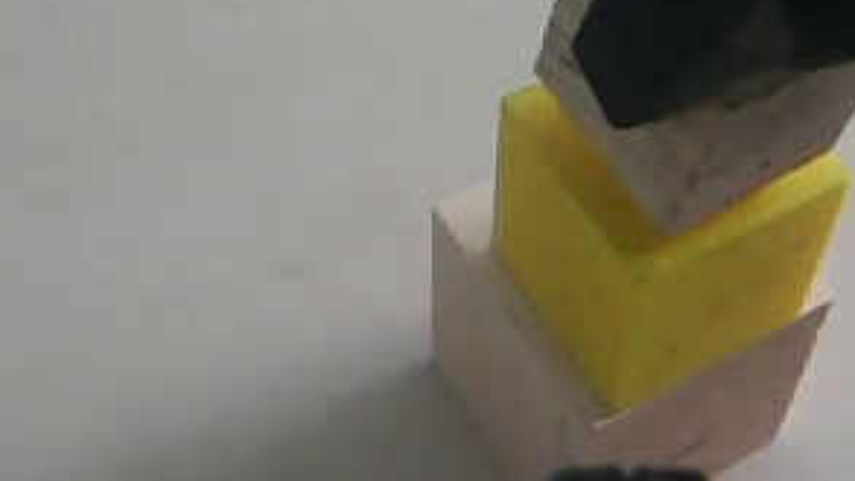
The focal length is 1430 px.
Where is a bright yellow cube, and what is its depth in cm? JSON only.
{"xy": [646, 304], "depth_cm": 31.9}
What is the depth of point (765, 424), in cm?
42.8
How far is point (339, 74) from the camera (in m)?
0.52
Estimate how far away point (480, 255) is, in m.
0.38
